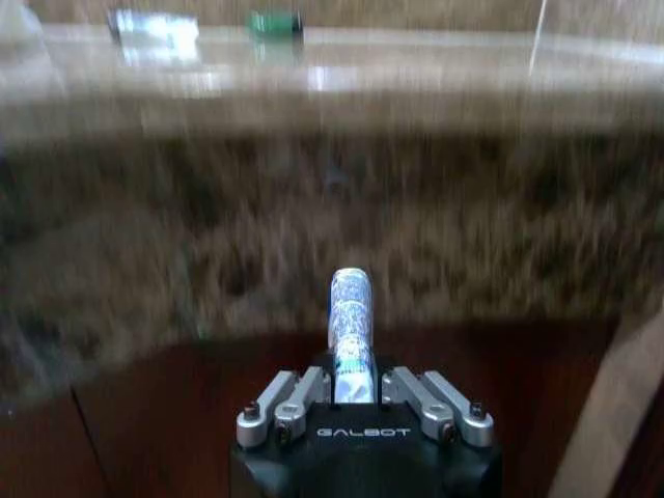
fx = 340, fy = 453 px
* **estimated 3D distance, the surface at [190, 386] to the surface at [222, 387] (centimeters):** 4
* **the surface at [190, 386] depth (from camera) (centimeters):** 46
* **Euclidean distance the surface at [208, 376] to the surface at [184, 380] (centimeters):** 3
* **the surface at [208, 376] distance from viewpoint (centimeters):** 47
* **the surface at [227, 430] distance from the surface at [155, 382] (centimeters):** 11
